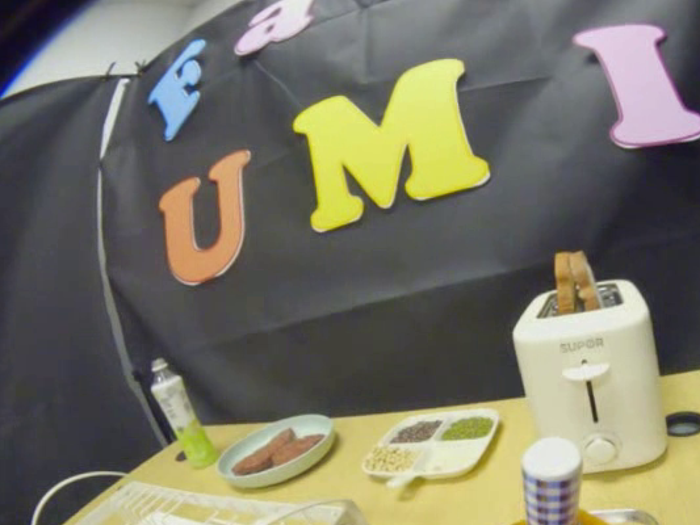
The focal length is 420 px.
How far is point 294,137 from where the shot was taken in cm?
85.4

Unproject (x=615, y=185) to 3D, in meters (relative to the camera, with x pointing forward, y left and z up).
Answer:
(0.555, -0.386, 0.156)

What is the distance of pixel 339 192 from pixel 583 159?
16.89 inches

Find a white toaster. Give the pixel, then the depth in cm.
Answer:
(590,377), 27.5 cm

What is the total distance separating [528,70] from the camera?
629mm

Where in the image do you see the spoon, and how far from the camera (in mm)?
(552, 502), 73 mm

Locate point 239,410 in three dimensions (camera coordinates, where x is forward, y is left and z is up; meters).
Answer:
(0.937, 0.292, -0.361)

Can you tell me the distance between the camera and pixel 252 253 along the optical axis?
89.0 centimetres

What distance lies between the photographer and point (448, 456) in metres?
0.435

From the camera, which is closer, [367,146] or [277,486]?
[277,486]

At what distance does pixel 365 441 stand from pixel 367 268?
33.4cm

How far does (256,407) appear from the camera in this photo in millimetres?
907

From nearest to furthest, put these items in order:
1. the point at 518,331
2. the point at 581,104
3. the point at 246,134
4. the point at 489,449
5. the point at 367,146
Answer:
the point at 518,331
the point at 489,449
the point at 581,104
the point at 367,146
the point at 246,134

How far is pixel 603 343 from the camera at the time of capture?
277 millimetres

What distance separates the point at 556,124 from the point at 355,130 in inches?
14.28

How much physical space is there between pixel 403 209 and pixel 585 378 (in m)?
0.502

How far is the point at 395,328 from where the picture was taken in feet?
2.391

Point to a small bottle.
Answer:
(180,410)

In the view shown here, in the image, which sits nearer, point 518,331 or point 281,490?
point 518,331

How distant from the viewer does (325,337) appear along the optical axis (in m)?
0.801
